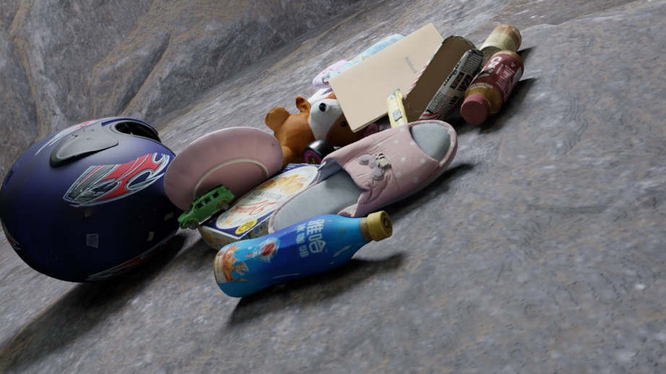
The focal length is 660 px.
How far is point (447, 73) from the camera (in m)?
0.962
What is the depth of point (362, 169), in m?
0.822
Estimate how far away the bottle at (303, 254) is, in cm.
75.2
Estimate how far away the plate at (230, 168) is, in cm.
105.0
